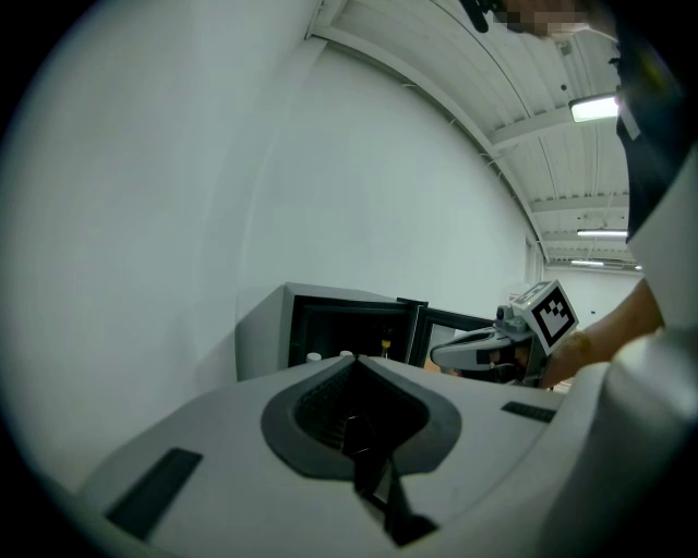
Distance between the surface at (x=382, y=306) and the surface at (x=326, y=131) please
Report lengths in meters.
0.878
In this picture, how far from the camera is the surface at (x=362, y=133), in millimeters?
763
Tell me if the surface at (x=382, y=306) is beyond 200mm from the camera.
yes
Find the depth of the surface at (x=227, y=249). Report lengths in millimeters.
504
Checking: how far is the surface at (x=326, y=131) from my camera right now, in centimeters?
67.4
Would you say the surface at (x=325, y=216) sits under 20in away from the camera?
no
